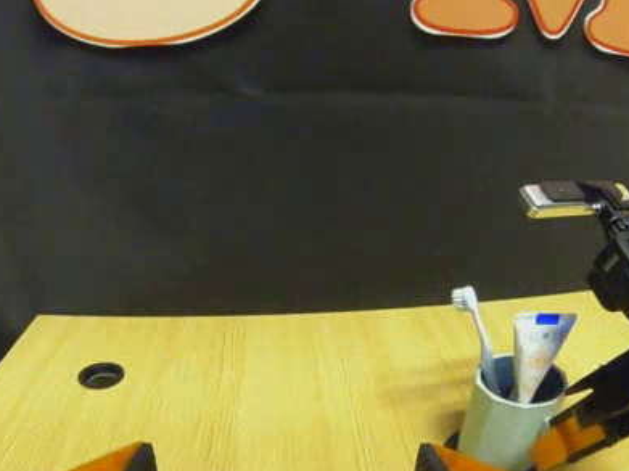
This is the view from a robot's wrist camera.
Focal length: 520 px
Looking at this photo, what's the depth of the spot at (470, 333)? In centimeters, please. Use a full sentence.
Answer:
Seen from the camera, the spot at (470, 333) lies at a depth of 66.0 centimeters.
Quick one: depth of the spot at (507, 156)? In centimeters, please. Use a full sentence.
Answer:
The distance from the camera to the spot at (507, 156) is 59.8 centimeters.
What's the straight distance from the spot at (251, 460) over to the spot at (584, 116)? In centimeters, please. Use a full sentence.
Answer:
From the spot at (251, 460) to the spot at (584, 116) it is 58.8 centimeters.
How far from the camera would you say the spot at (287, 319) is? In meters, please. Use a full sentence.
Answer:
The spot at (287, 319) appears at a camera distance of 0.690 meters.
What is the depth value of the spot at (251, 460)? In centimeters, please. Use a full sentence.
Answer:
Seen from the camera, the spot at (251, 460) lies at a depth of 43.7 centimeters.
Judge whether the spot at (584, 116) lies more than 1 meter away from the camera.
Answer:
no
